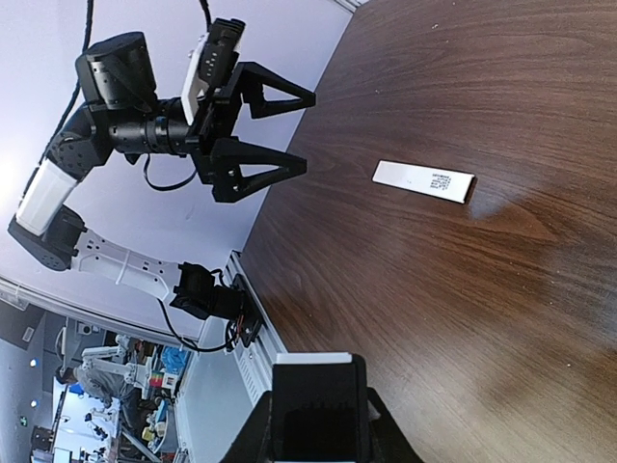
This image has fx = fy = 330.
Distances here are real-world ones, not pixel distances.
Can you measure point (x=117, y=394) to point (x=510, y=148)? 3628 mm
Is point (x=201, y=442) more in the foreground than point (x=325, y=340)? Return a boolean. False
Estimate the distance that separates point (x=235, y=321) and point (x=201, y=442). 326 mm
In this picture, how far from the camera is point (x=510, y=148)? 250 mm
